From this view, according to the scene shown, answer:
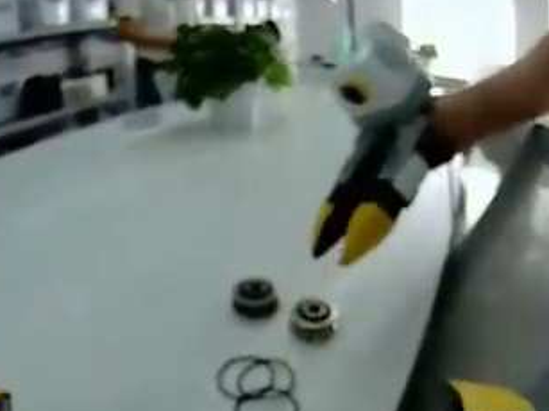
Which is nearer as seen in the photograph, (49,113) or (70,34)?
(49,113)

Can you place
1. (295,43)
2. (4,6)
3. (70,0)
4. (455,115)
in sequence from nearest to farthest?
1. (455,115)
2. (4,6)
3. (70,0)
4. (295,43)

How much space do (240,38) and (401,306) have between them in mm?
816

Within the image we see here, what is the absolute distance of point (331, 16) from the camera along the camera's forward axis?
16.107 ft

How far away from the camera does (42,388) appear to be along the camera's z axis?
0.244m

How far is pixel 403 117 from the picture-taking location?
0.299m

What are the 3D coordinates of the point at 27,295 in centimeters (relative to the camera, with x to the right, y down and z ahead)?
(-27.6, 10.3, 35.6)

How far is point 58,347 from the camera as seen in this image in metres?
0.289

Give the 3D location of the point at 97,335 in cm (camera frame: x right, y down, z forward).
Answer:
(-16.1, 12.1, 31.0)

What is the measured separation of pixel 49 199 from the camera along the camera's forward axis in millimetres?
618

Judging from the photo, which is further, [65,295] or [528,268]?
[65,295]

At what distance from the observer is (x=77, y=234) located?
0.491 metres

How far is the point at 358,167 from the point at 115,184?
1.660ft

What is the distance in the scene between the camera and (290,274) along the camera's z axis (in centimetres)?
40.3

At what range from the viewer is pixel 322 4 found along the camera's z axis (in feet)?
16.049

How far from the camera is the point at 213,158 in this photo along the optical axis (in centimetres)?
79.2

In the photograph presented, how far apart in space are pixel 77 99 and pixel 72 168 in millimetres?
1942

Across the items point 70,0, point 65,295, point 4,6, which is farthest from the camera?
point 70,0

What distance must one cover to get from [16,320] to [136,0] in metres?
1.663

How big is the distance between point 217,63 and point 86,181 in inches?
17.63

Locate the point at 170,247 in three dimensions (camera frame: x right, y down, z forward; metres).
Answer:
(-0.129, 0.052, 0.460)

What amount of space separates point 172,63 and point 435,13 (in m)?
4.894
